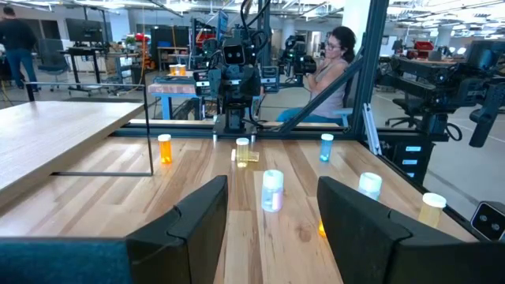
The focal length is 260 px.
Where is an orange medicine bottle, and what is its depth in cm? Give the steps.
Location: (166, 137)
Opposite edges: (164, 134), (165, 163)
Size in pixels = √((165 - 164)² + (163 - 134)²) = 29 px
Real size ≈ 6.5 cm
Depth = focal length · real size / size in pixels = 260 · 6.5 / 29 = 58.3 cm
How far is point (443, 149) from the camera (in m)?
2.935
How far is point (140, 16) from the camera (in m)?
3.952
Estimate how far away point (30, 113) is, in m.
0.380
